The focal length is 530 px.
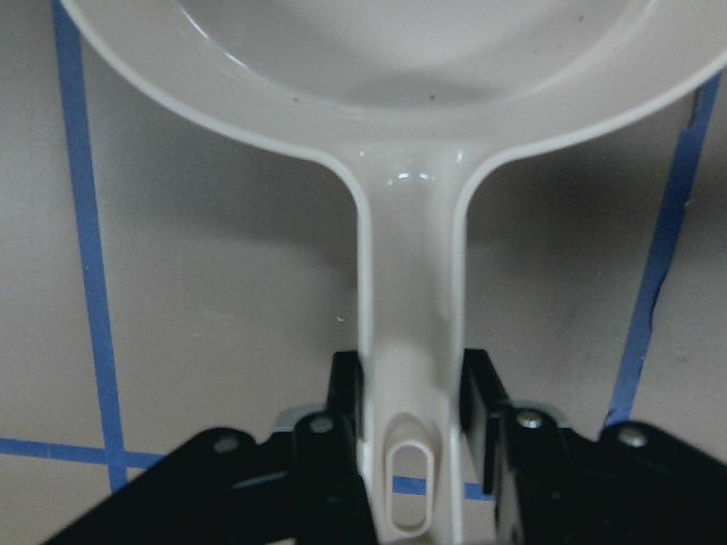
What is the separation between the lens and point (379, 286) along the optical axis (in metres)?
0.164

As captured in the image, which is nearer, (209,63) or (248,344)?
(209,63)

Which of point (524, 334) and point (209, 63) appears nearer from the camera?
point (209, 63)

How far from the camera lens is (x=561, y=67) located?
0.609ft

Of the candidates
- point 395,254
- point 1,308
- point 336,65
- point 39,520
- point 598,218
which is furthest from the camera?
point 39,520

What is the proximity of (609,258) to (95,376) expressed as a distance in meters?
0.231

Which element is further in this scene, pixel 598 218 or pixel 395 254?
pixel 598 218

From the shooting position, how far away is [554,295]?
8.76 inches

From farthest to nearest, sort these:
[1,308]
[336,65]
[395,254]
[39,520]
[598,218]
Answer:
[39,520] > [1,308] > [598,218] > [336,65] > [395,254]

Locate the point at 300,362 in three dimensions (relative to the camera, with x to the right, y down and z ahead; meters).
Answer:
(-0.032, 0.041, 0.237)

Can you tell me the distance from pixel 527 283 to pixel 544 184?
4.1 cm

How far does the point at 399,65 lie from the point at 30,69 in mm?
142

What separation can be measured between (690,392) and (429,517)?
0.138m

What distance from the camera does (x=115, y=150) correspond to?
21.1 cm

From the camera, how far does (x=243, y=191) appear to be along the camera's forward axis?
0.214m

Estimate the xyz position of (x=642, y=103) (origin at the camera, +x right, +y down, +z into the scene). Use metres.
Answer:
(0.081, -0.050, 0.159)

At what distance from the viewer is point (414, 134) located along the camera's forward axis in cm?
17.5

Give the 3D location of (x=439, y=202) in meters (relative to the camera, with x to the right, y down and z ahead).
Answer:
(0.020, -0.021, 0.165)

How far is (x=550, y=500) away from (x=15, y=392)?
0.836 ft

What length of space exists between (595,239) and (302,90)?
0.423 ft

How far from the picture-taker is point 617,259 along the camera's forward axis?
0.711 ft

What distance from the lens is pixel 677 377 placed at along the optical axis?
0.232 meters

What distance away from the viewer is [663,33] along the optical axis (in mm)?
168
